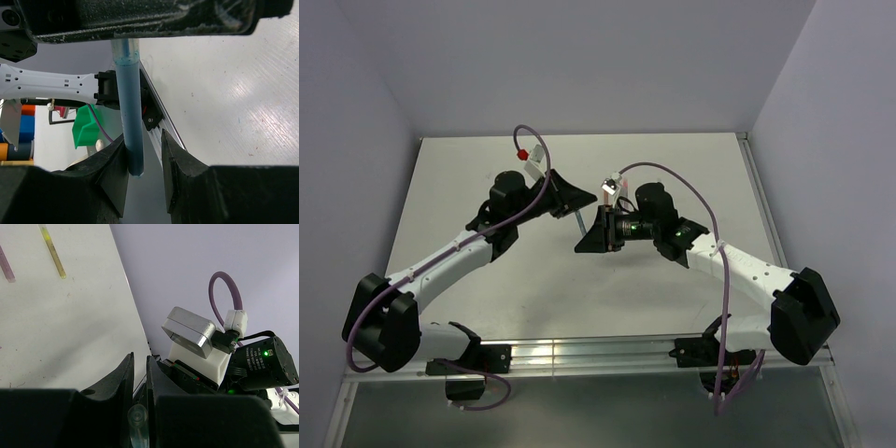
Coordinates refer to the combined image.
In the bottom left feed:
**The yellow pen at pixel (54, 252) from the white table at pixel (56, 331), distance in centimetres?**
17.5 cm

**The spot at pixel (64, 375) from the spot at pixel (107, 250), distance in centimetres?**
42.0 cm

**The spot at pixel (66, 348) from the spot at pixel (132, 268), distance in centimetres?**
45.5 cm

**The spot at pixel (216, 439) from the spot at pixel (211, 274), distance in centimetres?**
67.5 cm

